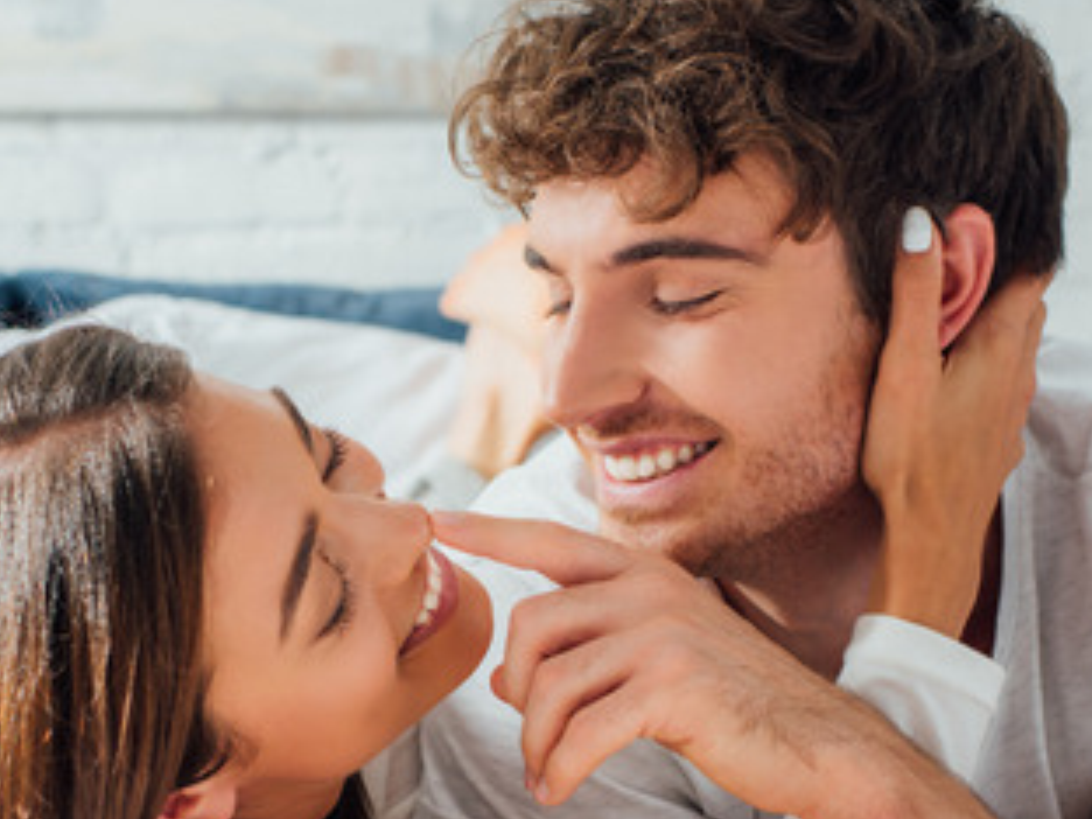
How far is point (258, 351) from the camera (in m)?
2.28
